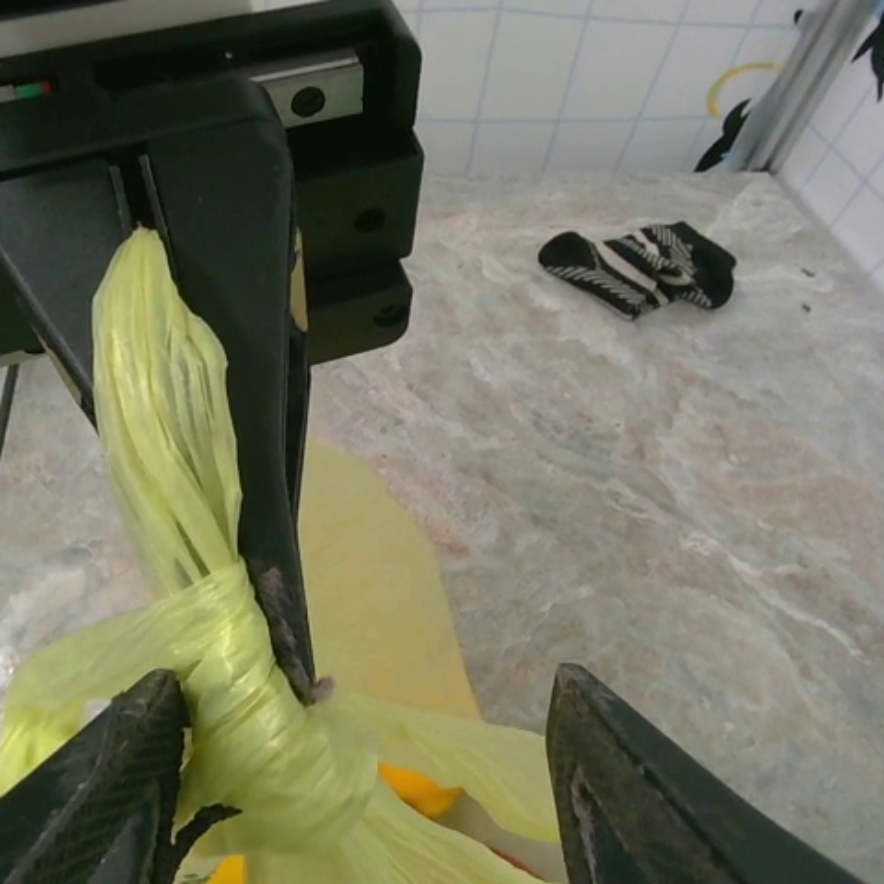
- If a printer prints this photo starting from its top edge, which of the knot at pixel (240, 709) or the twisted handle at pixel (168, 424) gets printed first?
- the twisted handle
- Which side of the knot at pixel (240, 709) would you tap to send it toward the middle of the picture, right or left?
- left
